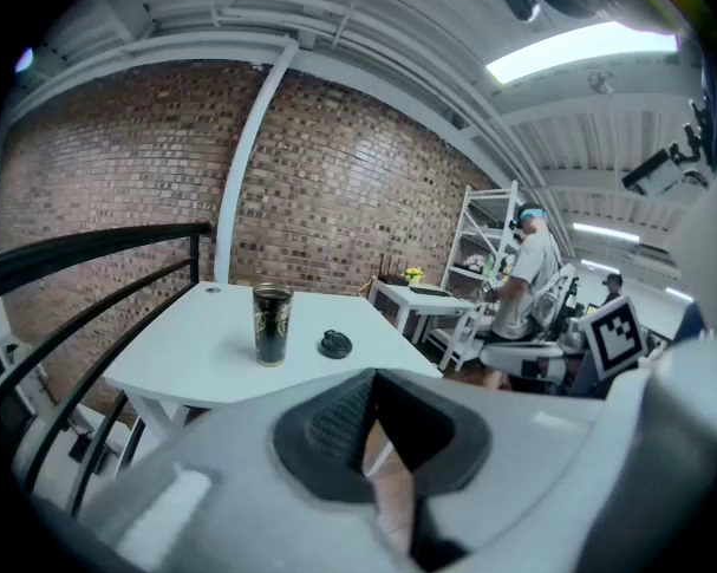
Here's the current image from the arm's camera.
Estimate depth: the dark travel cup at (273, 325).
Looking through the camera, the dark travel cup at (273, 325) is about 1.1 ft away.
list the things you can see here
tumbler, small black object, white tables, railing, shelves, flowers, people
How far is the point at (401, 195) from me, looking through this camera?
Relative to the camera, the point at (401, 195) sits at a depth of 4.6 ft.
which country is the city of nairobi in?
kenya
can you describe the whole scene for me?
a robot gripper is in the foreground, facing a white table with a dark tumbler and a small black object on it, next to a brick wall. off to the right, a person in a light t-shirt stands near white shelves and another table with yellow flowers. the ceiling is white with pipes and bright lights.
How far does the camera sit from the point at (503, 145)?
In camera coordinates, the point at (503, 145) has a depth of 4.1 ft.
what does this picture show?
it's a wide fisheye view from a gripper looking over a white table in a room with a brick wall, with people in the background.
